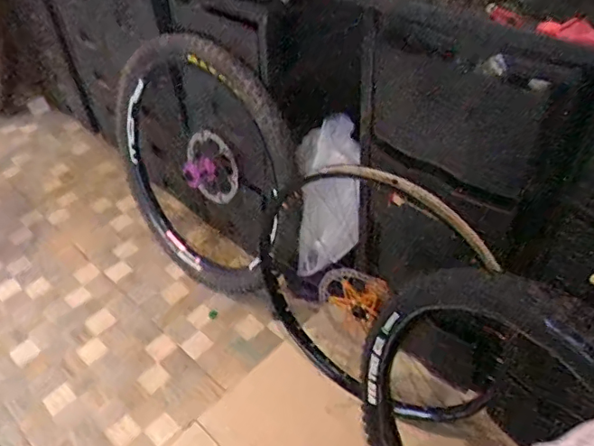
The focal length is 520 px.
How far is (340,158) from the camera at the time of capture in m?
1.189

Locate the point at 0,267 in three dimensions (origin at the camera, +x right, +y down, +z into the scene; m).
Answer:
(-0.957, 0.144, 1.692)

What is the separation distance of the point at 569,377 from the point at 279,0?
0.929 metres

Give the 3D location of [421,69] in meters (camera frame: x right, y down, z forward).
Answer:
(0.230, -0.284, 0.973)

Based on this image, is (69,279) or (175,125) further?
(69,279)

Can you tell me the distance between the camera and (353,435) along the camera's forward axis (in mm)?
1275

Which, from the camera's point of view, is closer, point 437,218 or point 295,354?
point 437,218

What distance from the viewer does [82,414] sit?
4.252 ft

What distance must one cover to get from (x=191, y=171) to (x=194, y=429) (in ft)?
2.144

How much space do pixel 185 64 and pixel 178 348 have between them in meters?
0.744

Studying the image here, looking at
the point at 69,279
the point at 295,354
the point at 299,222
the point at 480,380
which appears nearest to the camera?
the point at 480,380

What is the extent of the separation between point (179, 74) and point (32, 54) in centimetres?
127.3

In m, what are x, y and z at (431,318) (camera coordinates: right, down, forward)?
(0.258, 0.182, 1.001)

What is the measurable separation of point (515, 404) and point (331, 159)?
634 millimetres

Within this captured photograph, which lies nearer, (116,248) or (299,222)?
(299,222)

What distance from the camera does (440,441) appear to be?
119.3 centimetres

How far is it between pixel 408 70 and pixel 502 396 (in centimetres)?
66.8

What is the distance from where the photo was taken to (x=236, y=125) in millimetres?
1291

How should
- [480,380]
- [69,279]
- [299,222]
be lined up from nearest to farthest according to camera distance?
[480,380], [299,222], [69,279]

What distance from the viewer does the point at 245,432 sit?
1250 millimetres

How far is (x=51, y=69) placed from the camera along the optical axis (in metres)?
2.203

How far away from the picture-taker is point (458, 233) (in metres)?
0.912

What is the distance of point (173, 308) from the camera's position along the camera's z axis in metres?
1.522
